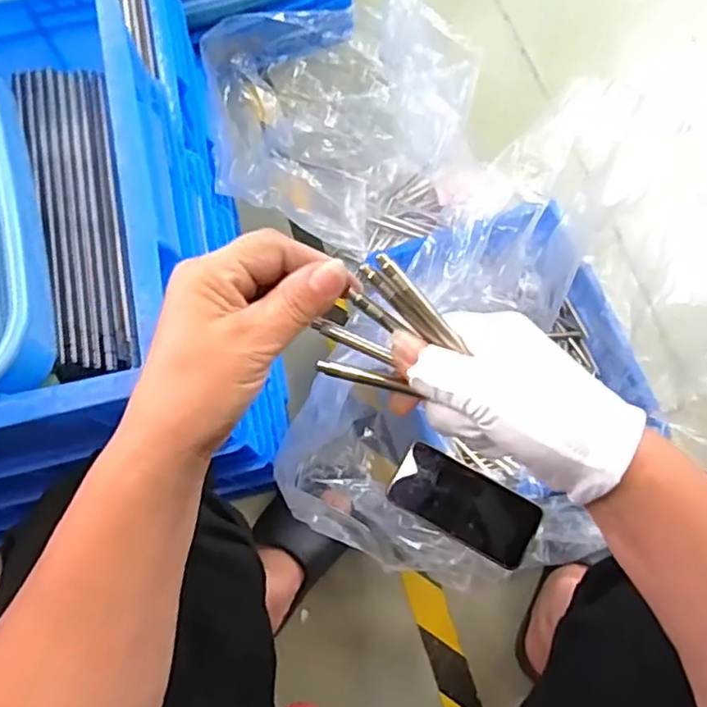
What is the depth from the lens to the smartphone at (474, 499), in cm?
70.3
